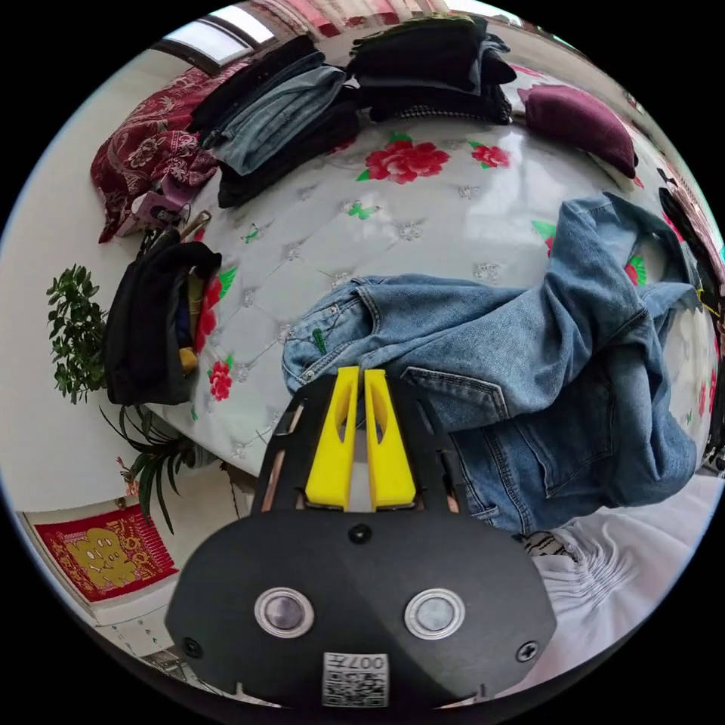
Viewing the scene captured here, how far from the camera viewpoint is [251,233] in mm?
338

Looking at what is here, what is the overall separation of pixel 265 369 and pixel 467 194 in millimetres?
393

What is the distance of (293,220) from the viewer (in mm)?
305

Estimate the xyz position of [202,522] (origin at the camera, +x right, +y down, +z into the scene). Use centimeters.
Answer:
(-130.0, 123.0, 110.9)

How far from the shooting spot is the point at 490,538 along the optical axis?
1.62 inches

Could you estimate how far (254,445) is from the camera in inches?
11.88

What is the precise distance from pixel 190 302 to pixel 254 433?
0.986ft

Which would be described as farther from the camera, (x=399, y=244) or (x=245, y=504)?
(x=245, y=504)

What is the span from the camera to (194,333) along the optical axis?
363 mm

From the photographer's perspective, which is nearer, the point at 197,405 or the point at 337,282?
the point at 337,282

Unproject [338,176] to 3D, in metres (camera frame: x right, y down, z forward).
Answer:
(-0.048, -0.337, 0.283)

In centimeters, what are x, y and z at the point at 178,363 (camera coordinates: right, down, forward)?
(-34.7, -0.8, 30.4)

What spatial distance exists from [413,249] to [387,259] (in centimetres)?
3.5

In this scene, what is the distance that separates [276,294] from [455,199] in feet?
0.983

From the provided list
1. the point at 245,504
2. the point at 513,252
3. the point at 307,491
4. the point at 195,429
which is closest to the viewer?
the point at 307,491

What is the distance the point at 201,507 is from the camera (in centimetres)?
112.6

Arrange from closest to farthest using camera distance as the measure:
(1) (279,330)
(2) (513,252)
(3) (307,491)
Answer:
1. (3) (307,491)
2. (2) (513,252)
3. (1) (279,330)

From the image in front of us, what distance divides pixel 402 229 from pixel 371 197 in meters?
0.087

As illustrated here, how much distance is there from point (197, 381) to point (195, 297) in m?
0.178

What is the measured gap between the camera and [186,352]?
0.323 metres

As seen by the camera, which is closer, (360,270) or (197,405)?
(360,270)

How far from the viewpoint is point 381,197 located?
257 millimetres

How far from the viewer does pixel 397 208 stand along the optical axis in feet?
0.815
